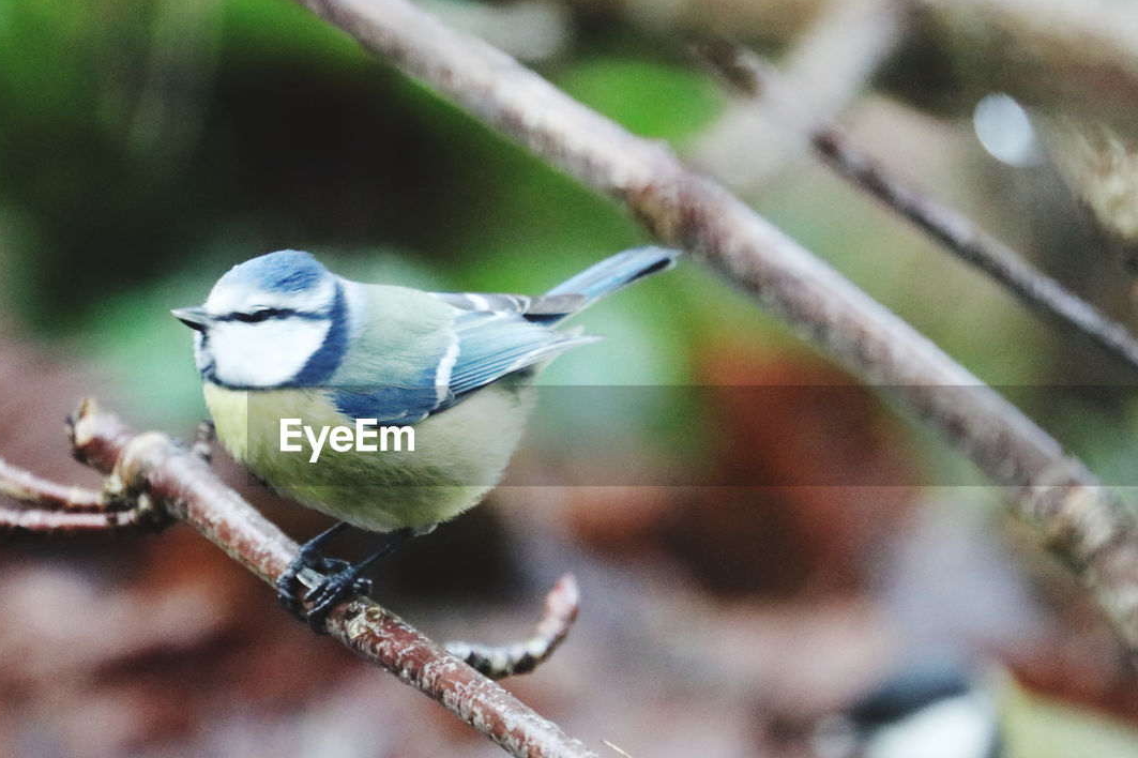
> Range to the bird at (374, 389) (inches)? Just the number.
12.3
